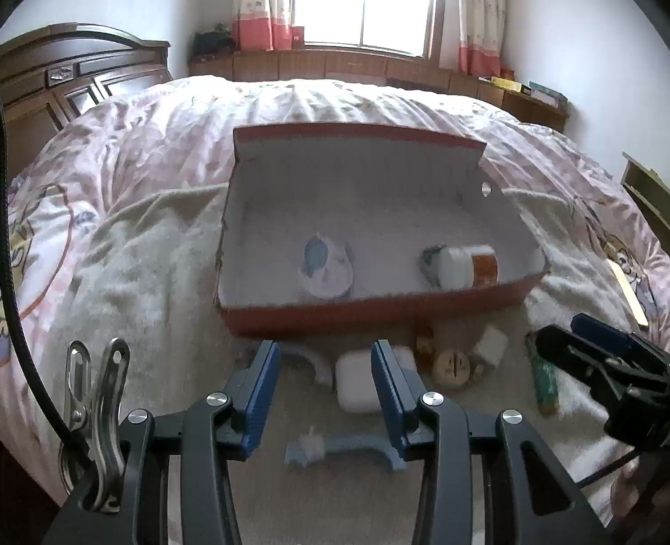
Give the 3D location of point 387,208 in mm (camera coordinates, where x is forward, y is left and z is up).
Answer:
(296, -59, 71)

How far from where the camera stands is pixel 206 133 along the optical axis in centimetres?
38.4

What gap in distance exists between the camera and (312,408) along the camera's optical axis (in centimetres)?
16.6

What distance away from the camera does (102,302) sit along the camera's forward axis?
6.86 inches

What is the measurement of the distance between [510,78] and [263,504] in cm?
323.9

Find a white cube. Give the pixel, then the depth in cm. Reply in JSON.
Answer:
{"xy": [492, 345], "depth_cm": 17.8}

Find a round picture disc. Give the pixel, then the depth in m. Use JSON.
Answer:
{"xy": [327, 267], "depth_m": 0.216}

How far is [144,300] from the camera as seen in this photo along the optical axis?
0.19 meters

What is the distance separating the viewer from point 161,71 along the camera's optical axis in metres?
1.11

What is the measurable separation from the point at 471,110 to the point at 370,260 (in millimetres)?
1245

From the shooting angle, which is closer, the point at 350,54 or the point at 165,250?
the point at 165,250

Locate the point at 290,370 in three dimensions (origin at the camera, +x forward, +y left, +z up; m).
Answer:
(0.182, 0.031, -0.068)

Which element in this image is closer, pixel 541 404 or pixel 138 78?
pixel 541 404

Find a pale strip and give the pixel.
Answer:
(630, 294)

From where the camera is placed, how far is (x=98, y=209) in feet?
1.06

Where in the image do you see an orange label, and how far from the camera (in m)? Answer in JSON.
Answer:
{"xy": [485, 270], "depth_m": 0.193}

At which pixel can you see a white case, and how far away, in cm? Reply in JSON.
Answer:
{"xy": [356, 387], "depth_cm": 16.1}

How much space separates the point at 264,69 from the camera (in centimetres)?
175.9

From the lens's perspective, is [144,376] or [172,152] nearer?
[144,376]

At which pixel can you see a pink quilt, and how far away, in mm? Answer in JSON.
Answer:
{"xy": [149, 156], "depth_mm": 395}

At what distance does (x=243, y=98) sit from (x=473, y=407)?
727mm

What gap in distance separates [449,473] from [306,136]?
26.4 cm

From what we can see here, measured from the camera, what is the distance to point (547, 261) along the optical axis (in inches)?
7.88
